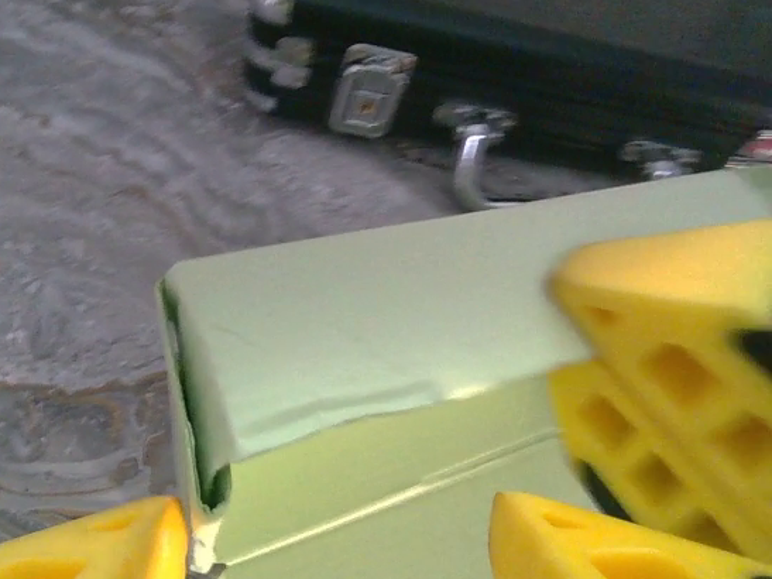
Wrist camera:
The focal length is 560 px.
how far should the hand go to the side and up or down to be in front of the handle @ (476, 154)
Tell me briefly.
Go 6.1 cm right and 3.2 cm up.

Is the gripper going to be short of the handle @ (476, 154) even after moving 40 cm in the direction it points?
no

